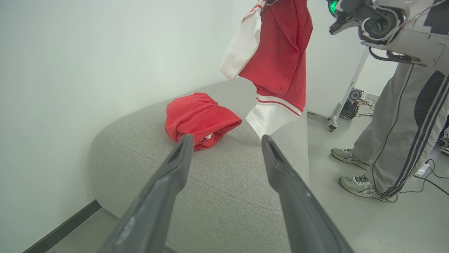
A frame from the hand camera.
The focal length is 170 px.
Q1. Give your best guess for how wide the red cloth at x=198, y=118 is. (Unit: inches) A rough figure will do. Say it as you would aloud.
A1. Five inches

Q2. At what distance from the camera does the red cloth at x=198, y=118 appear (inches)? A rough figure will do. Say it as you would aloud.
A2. Thirteen inches

